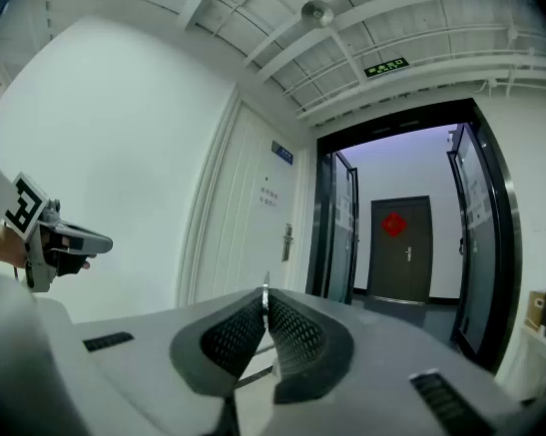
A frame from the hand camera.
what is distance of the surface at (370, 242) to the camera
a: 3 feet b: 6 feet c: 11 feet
c: 11 feet
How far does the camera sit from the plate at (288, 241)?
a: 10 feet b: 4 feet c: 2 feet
b: 4 feet
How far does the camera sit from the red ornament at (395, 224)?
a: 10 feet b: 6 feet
a: 10 feet
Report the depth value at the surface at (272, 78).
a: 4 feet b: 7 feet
a: 4 feet
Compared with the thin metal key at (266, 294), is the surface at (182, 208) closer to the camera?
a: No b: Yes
a: No
